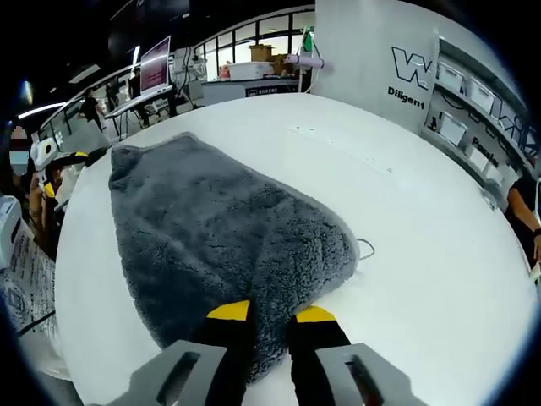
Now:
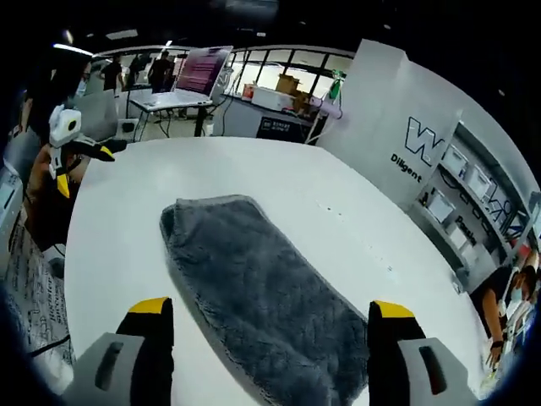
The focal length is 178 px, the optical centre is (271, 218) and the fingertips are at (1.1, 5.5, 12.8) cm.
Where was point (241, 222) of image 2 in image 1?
[176, 151]
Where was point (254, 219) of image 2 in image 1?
[190, 146]
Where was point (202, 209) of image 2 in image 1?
[143, 152]
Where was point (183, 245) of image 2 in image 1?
[116, 179]
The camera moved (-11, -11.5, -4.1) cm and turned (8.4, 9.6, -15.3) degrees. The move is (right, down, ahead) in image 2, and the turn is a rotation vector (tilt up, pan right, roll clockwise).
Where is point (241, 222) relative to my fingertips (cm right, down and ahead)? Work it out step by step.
Same point in image 1: (176, 151)
Lens distortion: too large to triangulate
Estimated depth: about 26.2 cm
Right of the camera = (x - centre x) * depth / focal length = (241 - 271) * 26.2 / 178 = -4.4 cm
Down from the camera = (y - centre y) * depth / focal length = (222 - 218) * 26.2 / 178 = 0.6 cm
From the fingertips = (right, down, depth) - fingertips = (-4.4, 0.6, 26.2) - (1.1, 5.5, 12.8) = (-5.5, -4.9, 13.4) cm
Between the fingers? no
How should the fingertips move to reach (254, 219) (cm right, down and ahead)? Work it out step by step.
Same point in image 1: (190, 146)
Lens distortion: too large to triangulate
Estimated depth: about 27.6 cm
Right of the camera = (x - centre x) * depth / focal length = (254 - 271) * 27.6 / 178 = -2.6 cm
Down from the camera = (y - centre y) * depth / focal length = (219 - 218) * 27.6 / 178 = 0.2 cm
From the fingertips = (right, down, depth) - fingertips = (-2.6, 0.2, 27.6) - (1.1, 5.5, 12.8) = (-3.7, -5.3, 14.8) cm
Between the fingers? no
